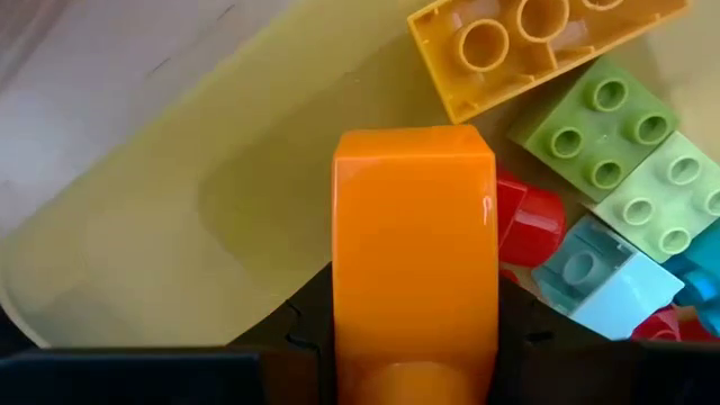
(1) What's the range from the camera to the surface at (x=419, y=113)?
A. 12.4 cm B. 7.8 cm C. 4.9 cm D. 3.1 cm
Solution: A
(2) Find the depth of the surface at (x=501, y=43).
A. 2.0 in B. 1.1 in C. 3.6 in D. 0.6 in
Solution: C
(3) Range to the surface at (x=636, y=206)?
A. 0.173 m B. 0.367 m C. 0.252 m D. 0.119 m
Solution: D
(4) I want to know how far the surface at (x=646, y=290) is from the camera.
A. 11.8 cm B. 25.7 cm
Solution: A
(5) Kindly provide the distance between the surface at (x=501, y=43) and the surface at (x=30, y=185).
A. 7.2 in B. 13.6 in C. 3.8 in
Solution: A
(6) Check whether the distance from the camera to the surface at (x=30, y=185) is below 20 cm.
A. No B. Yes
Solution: B
